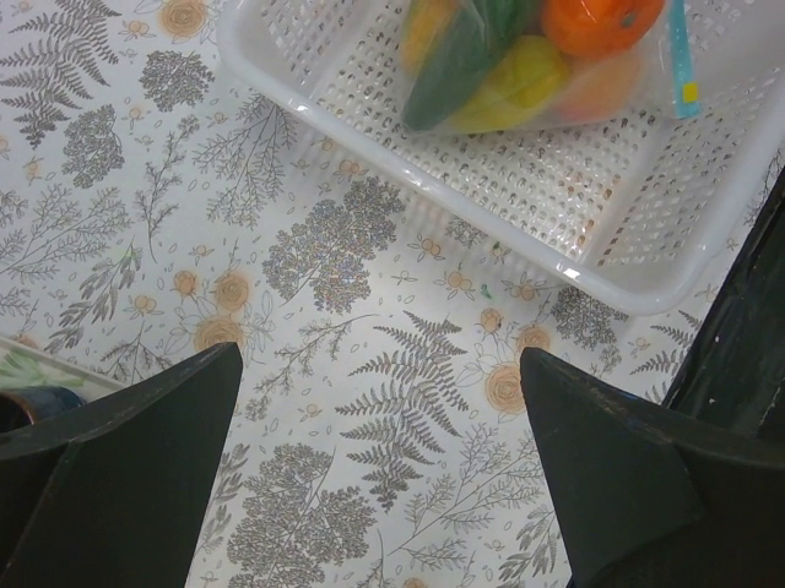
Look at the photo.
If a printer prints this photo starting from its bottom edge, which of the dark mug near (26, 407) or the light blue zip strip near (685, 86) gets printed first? The dark mug
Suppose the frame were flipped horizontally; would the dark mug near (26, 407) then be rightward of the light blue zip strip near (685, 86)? Yes
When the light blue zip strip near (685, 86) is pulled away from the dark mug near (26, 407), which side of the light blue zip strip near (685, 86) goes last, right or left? Left
